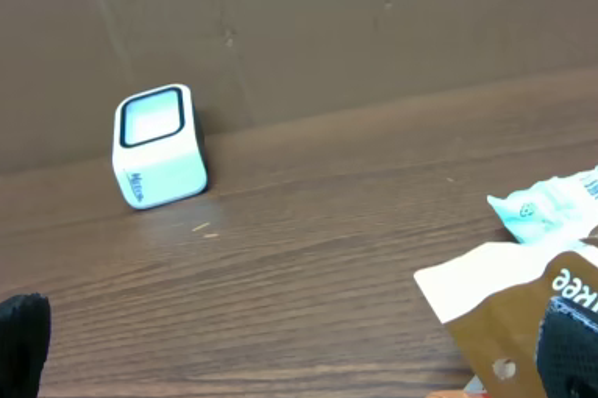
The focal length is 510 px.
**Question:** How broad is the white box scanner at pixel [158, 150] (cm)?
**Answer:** 9 cm.

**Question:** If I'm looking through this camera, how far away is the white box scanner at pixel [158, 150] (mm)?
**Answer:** 522 mm.

